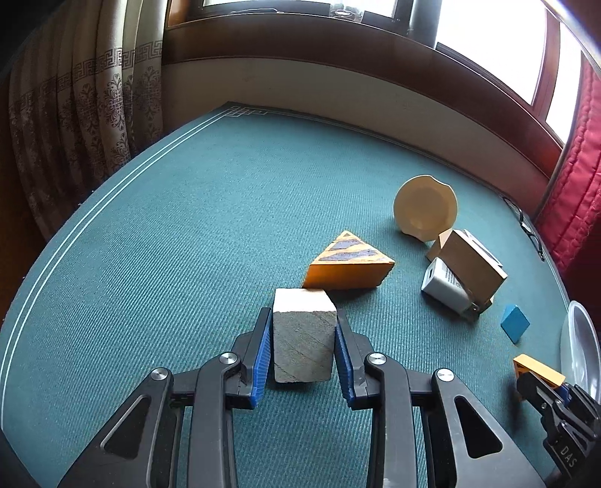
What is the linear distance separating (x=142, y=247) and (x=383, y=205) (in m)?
0.24

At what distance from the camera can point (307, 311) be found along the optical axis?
10.5cm

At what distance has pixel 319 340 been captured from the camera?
0.11 meters

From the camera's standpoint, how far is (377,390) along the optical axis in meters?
0.07

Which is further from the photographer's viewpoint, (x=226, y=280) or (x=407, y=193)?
(x=407, y=193)

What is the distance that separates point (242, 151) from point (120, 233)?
0.18 metres

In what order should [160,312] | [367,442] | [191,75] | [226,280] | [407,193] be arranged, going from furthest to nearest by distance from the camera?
[191,75] > [407,193] > [226,280] > [160,312] > [367,442]

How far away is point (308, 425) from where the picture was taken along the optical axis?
0.10 metres

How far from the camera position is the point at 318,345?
0.11 metres

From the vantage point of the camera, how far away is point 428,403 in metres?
0.06

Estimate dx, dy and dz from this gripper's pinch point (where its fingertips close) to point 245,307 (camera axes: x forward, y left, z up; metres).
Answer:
(0.010, 0.034, 0.001)

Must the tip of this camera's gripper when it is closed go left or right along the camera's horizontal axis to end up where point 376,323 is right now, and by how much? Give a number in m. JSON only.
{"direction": "right", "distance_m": 0.052}

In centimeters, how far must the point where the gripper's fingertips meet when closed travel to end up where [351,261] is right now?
4.4

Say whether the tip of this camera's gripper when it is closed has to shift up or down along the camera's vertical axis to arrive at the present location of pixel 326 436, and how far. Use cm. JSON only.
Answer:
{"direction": "down", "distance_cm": 6.2}

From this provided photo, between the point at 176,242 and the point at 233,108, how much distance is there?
1.252 feet

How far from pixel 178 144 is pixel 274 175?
16.6 centimetres

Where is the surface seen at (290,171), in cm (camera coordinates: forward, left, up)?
(25.4, 1.1, 9.5)

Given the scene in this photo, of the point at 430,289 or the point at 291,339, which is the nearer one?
the point at 291,339

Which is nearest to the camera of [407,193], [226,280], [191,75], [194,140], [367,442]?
[367,442]

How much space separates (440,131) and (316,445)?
55.5 centimetres

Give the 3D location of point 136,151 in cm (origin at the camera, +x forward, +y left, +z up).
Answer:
(45.7, 43.4, 27.1)

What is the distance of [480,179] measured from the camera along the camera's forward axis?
41.1 centimetres

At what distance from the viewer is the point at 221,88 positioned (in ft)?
1.33

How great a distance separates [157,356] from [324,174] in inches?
9.65

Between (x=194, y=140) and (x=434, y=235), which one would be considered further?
(x=194, y=140)

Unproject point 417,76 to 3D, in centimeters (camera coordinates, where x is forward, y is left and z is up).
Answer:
(31.8, -23.4, 35.5)

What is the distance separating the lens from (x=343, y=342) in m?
0.09
